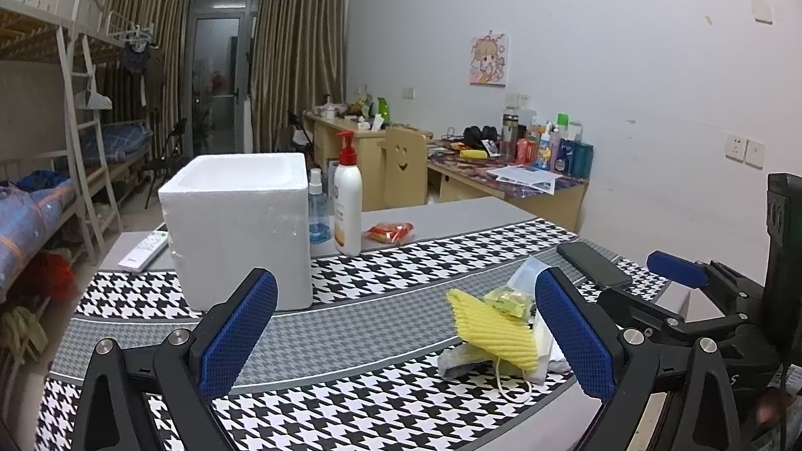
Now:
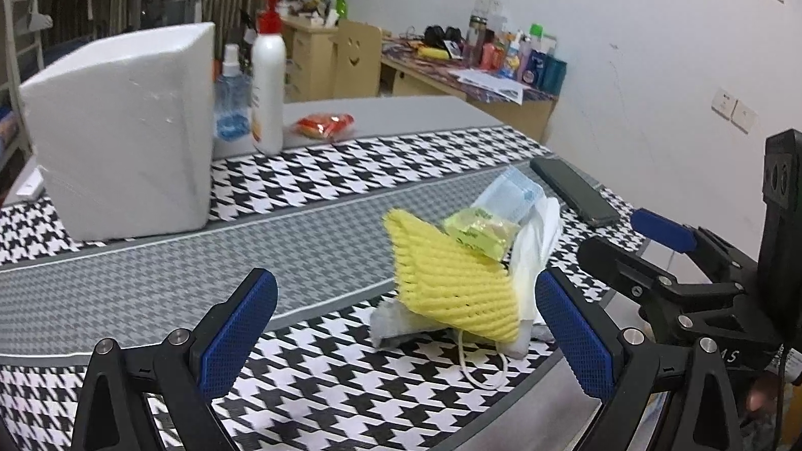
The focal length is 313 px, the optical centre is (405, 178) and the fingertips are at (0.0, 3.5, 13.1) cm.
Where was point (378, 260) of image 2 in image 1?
[440, 327]
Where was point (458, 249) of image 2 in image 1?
[492, 311]
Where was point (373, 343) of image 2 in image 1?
[440, 376]
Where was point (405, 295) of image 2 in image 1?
[461, 333]
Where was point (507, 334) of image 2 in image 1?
[528, 362]
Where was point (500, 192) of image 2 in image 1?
[523, 275]
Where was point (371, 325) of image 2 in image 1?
[438, 366]
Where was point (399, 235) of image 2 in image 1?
[455, 303]
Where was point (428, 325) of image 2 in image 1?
[475, 358]
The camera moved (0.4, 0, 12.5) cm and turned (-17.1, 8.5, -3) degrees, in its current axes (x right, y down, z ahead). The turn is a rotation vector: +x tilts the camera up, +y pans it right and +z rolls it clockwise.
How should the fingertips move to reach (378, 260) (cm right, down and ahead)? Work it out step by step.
Same point in image 1: (440, 327)
Lens distortion: too large to triangulate
Estimated depth ≈ 25.4 cm
Right of the camera = (x - centre x) * depth / focal length = (378 - 405) * 25.4 / 313 = -2.2 cm
Down from the camera = (y - centre y) * depth / focal length = (260 - 178) * 25.4 / 313 = 6.7 cm
Offset = (right, down, depth) - fingertips = (-2.2, 6.7, 25.4) - (0.0, 3.5, 13.1) = (-2.2, 3.2, 12.3) cm
Between the fingers? no
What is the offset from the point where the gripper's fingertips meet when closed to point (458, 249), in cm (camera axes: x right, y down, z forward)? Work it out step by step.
Same point in image 1: (492, 311)
Lens distortion: too large to triangulate
Estimated depth ≈ 18.4 cm
Right of the camera ≈ 3.2 cm
Down from the camera ≈ 4.3 cm
Offset = (right, down, depth) - fingertips = (3.2, 4.3, 18.4) - (0.0, 3.5, 13.1) = (3.2, 0.8, 5.3) cm
Between the fingers? no
